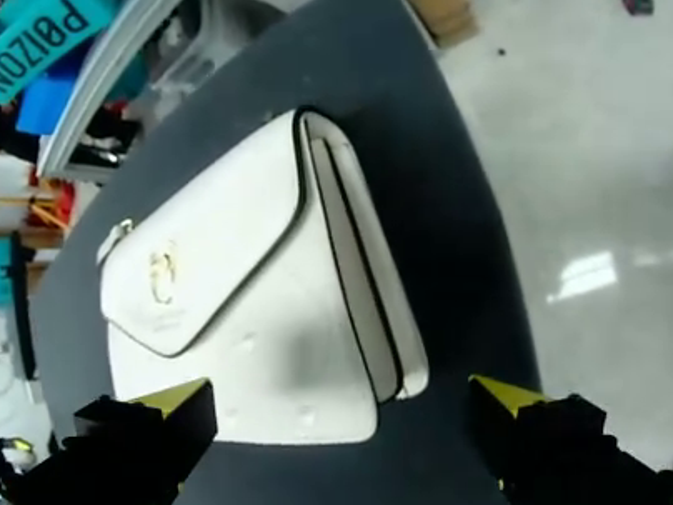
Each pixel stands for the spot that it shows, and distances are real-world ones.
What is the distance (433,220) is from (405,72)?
7.8cm

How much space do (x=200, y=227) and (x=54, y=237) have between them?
3700 millimetres

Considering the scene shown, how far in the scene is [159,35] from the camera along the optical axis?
1.000 m

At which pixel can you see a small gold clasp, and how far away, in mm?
(164, 274), 161 mm

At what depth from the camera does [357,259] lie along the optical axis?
12.8 centimetres

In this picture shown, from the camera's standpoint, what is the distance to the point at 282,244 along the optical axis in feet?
0.411

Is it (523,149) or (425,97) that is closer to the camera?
(425,97)

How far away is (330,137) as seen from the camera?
14.9 centimetres

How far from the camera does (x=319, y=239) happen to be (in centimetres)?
11.7

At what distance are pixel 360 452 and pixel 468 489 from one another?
6.2 centimetres

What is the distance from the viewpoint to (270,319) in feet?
0.417

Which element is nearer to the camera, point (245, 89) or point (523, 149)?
point (245, 89)

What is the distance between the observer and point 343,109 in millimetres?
179

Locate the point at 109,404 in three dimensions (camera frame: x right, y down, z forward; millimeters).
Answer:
(-62, 41, 75)

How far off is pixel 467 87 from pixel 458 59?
0.100 metres

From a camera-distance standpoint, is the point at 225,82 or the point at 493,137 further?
the point at 493,137

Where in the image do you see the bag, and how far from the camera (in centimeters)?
(247,289), 13.4 centimeters

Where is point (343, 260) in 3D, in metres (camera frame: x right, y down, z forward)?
(0.002, 0.003, 0.118)

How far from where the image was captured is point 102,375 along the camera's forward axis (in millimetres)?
371
